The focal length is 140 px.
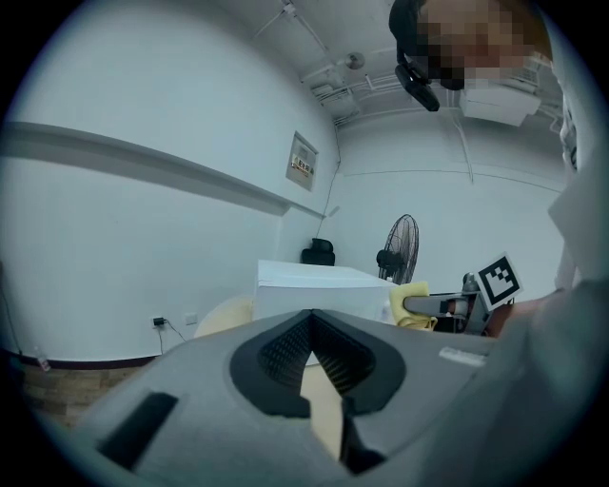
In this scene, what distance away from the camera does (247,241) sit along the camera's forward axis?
121.7cm

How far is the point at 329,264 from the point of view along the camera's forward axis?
1.796 meters

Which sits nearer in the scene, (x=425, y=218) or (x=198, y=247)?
(x=198, y=247)

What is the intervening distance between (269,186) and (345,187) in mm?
1168

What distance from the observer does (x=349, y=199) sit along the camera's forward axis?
6.086 feet

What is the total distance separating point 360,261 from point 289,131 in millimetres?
1666

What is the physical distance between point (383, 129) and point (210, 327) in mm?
2615

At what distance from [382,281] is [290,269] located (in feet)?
1.080

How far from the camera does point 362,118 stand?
1.713 m

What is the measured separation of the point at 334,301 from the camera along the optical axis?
1.130ft

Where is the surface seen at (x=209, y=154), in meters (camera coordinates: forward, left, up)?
(0.726, 0.620, 0.552)

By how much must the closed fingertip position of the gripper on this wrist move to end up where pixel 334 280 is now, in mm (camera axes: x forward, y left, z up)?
(306, -73, -63)

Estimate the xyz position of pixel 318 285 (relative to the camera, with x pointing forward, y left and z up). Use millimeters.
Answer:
(338, -26, -108)

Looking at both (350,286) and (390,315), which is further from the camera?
(390,315)

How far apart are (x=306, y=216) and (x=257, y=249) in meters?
0.704

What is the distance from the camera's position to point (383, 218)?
5.238 feet

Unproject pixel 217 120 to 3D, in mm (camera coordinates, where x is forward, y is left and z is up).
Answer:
(697, 605, 815)

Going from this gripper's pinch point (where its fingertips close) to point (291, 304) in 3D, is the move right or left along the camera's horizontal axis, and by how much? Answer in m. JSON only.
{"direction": "left", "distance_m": 0.044}

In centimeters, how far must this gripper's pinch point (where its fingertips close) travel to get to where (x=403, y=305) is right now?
21.3

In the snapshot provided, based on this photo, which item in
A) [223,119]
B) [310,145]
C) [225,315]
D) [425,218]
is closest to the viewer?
[225,315]

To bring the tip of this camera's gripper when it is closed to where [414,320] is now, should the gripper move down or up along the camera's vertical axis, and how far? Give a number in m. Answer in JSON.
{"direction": "down", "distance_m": 0.089}

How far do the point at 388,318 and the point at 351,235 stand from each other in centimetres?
147.1

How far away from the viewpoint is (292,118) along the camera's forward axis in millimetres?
1207

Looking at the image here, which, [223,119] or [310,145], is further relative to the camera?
[310,145]

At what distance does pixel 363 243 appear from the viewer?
5.646 feet

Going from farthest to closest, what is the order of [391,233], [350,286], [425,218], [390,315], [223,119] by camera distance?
[425,218], [391,233], [223,119], [390,315], [350,286]

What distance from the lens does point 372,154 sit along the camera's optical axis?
66.01 inches
